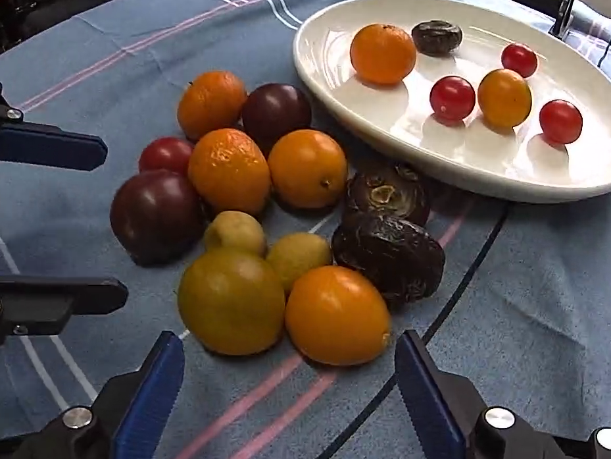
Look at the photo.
To bring the camera into contact with one of the small orange fruit near [381, 49] or the dark brown fruit near [154, 215], which needs less travel? Format: JSON
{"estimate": "the dark brown fruit"}

If they were matching objects, which would take up fewer pixels in this wrist-camera shot, the dark brown fruit near [154, 215] or the small orange fruit near [381, 49]? Format: JSON
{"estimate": "the small orange fruit"}

Sweeping across the picture rightward, which of the small orange fruit near [381, 49] or the dark brown fruit near [154, 215] gets touched last? Format: JSON
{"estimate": "the small orange fruit"}

Suppose the frame gets spun around a half turn. Would the small orange fruit near [381, 49] then be to the left or right of the dark brown fruit near [154, 215]? Format: JSON
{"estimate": "left"}

